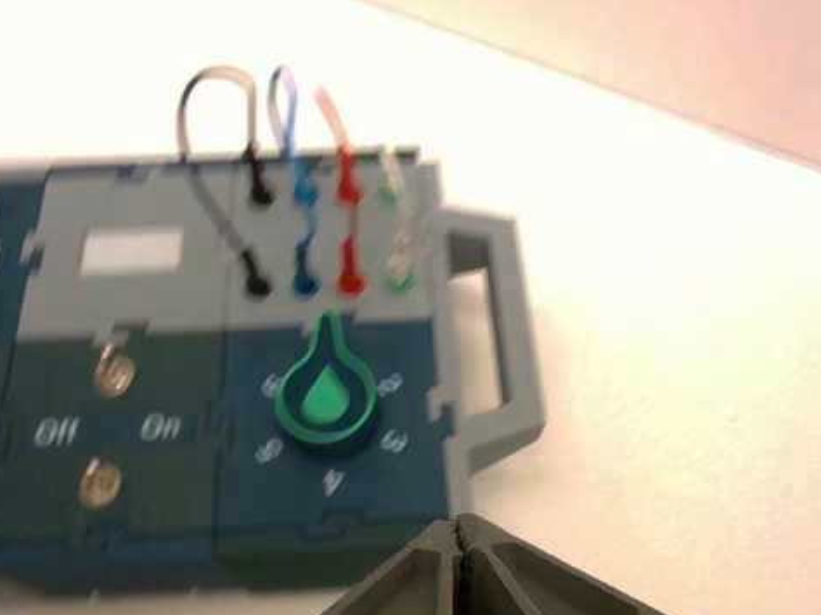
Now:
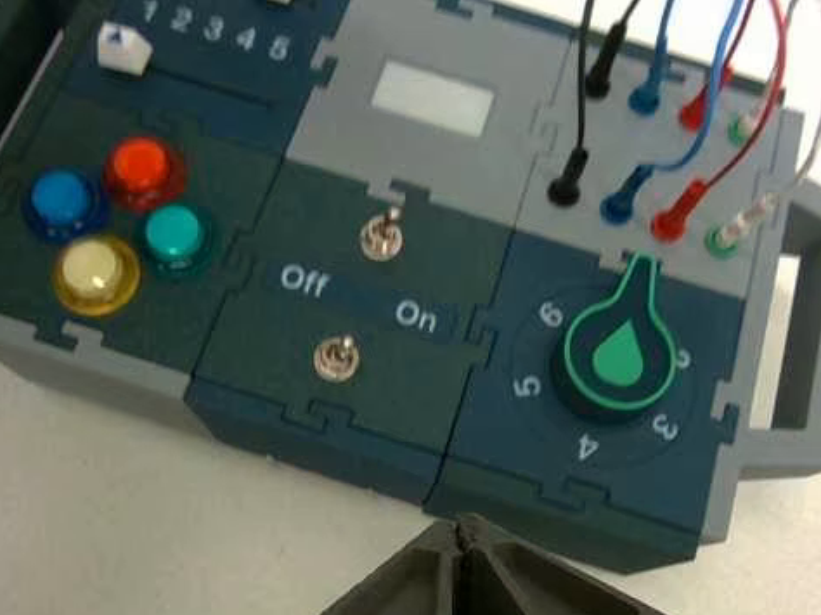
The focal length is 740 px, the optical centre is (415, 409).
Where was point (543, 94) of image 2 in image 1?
[221, 216]
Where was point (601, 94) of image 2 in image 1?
[268, 201]
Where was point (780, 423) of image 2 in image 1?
[502, 405]
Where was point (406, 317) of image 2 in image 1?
[152, 430]
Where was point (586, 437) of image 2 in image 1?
[331, 473]
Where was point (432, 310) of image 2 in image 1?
[174, 416]
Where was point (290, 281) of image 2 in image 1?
[44, 436]
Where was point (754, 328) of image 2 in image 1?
[446, 337]
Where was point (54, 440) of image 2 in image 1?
out of view
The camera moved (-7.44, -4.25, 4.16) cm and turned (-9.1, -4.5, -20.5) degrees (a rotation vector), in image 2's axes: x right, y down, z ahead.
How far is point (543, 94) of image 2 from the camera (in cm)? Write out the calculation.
Match in image 1: (221, 216)
Lens distortion: small
Without the rotation = (221, 216) rotated by (9.1, 4.5, 20.5) degrees = (375, 40)
Parallax in x = 375 - 543 = -168 px
Pixels from centre = 375 - 415 = -40 px
Depth = (focal length * move right - pixels from centre * move ahead) / parallax = (740 * (-7.44) - (-40) * 4.16) / (-168) = (-5505.6 - (-166.4)) / (-168) = -5339.2 / (-168) = 31.8 cm
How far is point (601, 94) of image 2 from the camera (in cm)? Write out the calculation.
Match in image 1: (268, 201)
Lens distortion: small
Without the rotation = (268, 201) rotated by (9.1, 4.5, 20.5) degrees = (427, 41)
Parallax in x = 427 - 601 = -174 px
Pixels from centre = 427 - 415 = 12 px
Depth = (focal length * move right - pixels from centre * move ahead) / parallax = (740 * (-7.44) - 12 * 4.16) / (-174) = (-5505.6 - 49.92) / (-174) = -5555.52 / (-174) = 31.9 cm
